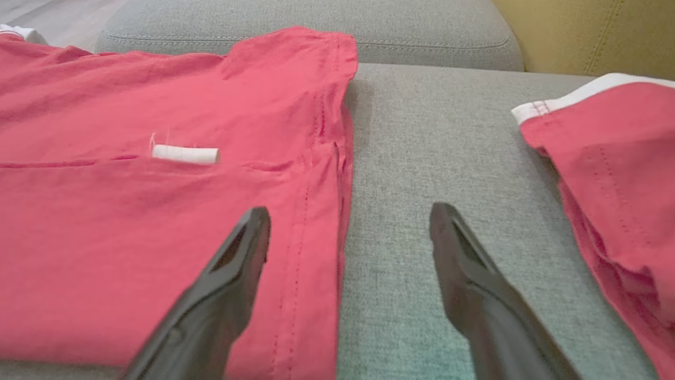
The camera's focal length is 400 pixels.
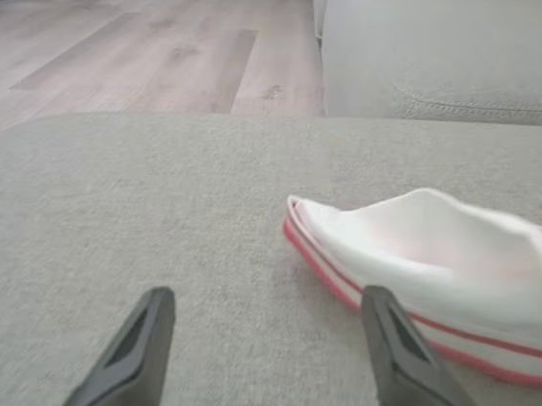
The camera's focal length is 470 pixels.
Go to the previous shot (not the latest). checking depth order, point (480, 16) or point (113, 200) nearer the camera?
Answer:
I'd say point (113, 200).
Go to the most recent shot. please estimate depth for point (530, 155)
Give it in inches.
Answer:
12.1 inches or so.
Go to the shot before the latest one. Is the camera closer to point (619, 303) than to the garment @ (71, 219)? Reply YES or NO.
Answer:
YES
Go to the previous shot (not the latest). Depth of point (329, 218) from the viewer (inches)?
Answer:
Maybe 5.7 inches.
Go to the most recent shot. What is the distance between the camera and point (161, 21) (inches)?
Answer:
95.5 inches from the camera.
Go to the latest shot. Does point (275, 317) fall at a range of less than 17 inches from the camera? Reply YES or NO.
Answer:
YES
